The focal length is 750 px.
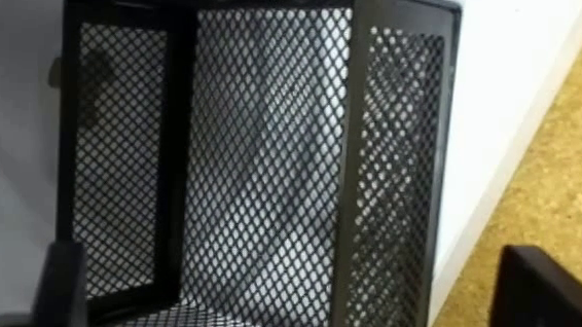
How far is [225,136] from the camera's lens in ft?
0.893

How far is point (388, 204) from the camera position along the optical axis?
0.205 m

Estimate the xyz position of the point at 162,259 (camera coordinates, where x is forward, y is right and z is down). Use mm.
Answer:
(277, -48, 36)

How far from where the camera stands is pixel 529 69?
0.712 ft

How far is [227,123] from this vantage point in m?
0.272

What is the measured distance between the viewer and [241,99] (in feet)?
0.880

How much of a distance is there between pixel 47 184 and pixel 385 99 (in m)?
0.183

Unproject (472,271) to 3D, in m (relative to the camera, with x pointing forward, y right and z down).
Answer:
(0.285, 0.063, 0.039)

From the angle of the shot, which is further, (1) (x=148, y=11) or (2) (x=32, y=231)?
(2) (x=32, y=231)

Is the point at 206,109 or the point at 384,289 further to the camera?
the point at 206,109

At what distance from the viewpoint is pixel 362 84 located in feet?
0.604

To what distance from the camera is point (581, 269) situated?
0.877ft

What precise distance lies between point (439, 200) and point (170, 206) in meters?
0.099

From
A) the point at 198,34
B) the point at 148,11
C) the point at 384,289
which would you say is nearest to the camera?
the point at 384,289

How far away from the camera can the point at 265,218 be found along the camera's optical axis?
265mm

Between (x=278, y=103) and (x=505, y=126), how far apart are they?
0.074 metres

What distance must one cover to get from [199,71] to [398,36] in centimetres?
9.8

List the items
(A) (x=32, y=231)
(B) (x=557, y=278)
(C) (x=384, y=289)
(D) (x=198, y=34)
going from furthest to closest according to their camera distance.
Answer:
(A) (x=32, y=231)
(D) (x=198, y=34)
(C) (x=384, y=289)
(B) (x=557, y=278)

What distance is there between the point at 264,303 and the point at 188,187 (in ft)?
0.172

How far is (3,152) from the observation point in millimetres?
338

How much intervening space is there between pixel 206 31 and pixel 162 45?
19mm

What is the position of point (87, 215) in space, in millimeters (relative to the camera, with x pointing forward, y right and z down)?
(249, -69, 18)
